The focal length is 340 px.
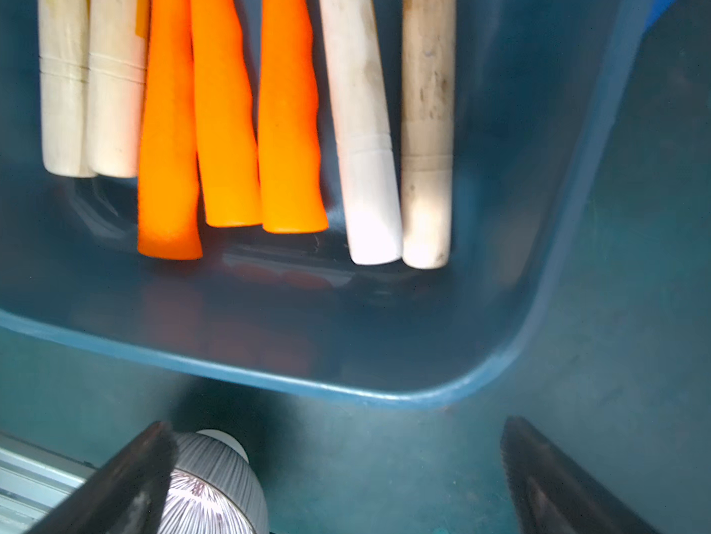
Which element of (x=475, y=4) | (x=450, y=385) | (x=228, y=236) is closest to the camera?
(x=450, y=385)

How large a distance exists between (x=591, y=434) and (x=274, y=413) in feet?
0.640

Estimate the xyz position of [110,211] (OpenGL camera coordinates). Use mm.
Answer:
(-141, 30, -181)

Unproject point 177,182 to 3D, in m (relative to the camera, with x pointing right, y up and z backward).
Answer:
(-0.091, 0.040, -0.162)

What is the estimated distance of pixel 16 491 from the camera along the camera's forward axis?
26.2 cm

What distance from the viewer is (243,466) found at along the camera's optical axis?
19.5 centimetres

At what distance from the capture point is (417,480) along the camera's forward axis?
0.238 m

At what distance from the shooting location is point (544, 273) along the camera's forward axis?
116 mm

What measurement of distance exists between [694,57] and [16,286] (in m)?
0.312

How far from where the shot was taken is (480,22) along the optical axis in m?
0.155

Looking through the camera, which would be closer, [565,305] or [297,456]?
[565,305]

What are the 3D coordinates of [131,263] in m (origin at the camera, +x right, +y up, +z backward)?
(-0.116, 0.002, -0.164)

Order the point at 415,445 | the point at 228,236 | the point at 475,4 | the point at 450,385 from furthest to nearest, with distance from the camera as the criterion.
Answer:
the point at 415,445 → the point at 228,236 → the point at 475,4 → the point at 450,385

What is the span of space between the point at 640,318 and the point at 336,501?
217 millimetres

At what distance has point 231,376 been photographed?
0.129 meters

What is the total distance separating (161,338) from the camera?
0.131m

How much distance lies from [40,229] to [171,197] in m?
0.064

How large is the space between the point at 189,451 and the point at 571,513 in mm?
174

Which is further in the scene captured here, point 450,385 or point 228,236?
point 228,236

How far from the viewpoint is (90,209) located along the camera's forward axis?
0.572 feet

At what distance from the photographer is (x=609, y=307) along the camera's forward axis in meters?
0.195

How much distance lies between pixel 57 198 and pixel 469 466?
28.4 centimetres

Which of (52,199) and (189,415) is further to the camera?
(189,415)
